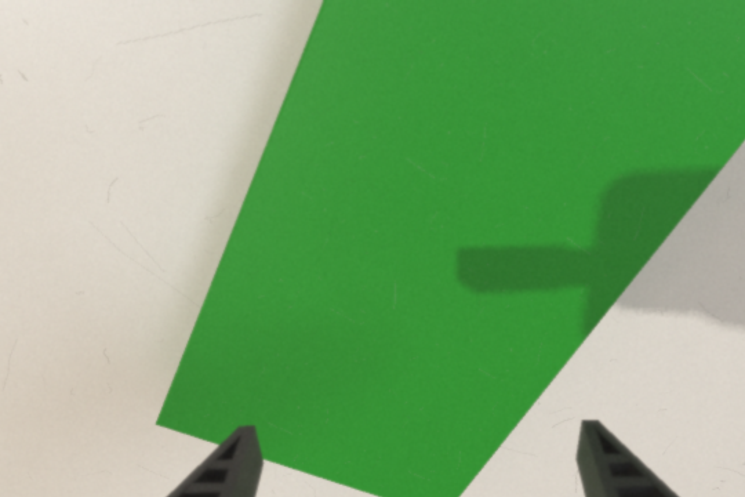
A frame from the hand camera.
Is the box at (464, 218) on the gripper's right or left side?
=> Right.
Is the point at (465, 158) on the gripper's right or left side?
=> Right.
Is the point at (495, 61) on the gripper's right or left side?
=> Right.
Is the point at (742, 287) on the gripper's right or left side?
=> Right.
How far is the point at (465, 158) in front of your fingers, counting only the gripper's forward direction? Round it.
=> Roughly 8 centimetres.
